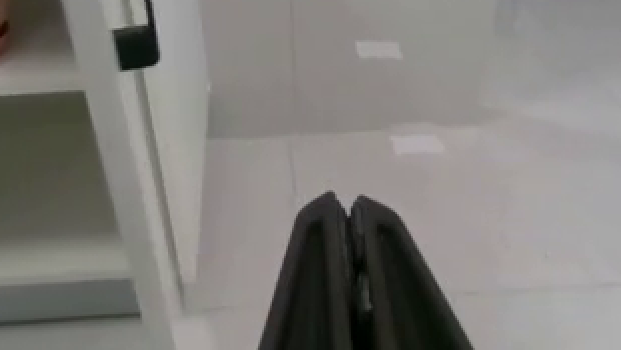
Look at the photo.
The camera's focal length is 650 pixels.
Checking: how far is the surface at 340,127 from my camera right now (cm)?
~141 cm
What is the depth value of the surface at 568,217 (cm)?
~109 cm
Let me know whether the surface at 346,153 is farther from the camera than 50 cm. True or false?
true
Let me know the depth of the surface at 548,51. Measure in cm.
~153 cm
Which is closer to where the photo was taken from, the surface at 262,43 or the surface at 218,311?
the surface at 218,311
